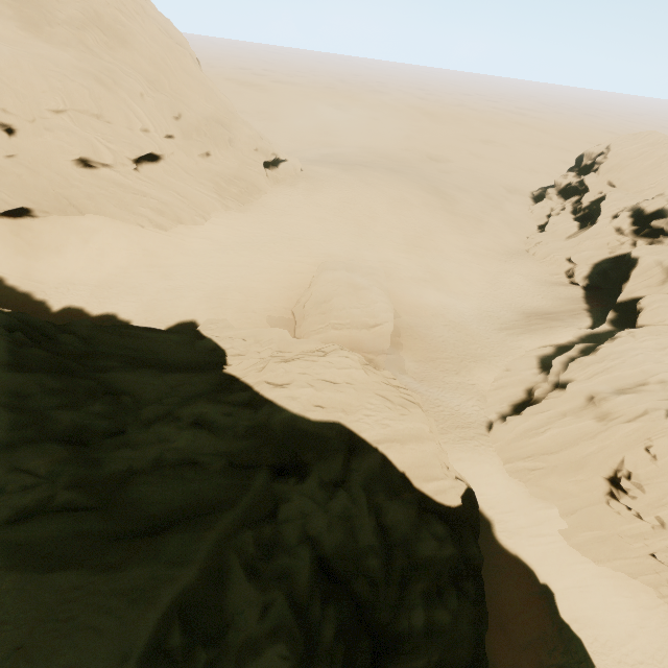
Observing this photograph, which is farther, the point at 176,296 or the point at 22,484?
the point at 176,296

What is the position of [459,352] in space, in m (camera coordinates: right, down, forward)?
(11.91, 1.73, 31.62)

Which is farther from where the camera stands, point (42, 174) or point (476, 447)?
point (42, 174)

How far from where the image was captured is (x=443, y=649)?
10.8m

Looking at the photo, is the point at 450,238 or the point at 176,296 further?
the point at 450,238

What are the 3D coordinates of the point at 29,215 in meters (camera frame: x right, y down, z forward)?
(-26.63, -10.37, 29.23)

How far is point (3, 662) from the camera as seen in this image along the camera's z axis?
262 inches

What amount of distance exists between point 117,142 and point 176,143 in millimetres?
6074

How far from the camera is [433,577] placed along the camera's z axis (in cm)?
1155

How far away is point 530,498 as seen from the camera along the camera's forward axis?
22438 mm

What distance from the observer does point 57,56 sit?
2828 centimetres

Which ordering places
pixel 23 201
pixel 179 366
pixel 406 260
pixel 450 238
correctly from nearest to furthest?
pixel 179 366
pixel 23 201
pixel 406 260
pixel 450 238

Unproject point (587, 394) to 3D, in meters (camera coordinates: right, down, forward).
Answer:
(18.10, 4.29, 23.89)

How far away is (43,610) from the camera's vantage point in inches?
288

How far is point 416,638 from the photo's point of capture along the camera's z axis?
1057 centimetres

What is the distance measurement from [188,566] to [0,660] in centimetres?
353

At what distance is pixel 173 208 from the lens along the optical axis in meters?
33.5

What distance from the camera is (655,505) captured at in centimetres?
1884

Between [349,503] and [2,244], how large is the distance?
116 feet

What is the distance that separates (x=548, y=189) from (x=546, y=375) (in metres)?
58.4

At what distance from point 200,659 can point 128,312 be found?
90.7 feet

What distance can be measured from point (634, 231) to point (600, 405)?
34.1m

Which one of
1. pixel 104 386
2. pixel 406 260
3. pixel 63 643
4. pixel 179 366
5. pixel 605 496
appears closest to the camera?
pixel 63 643
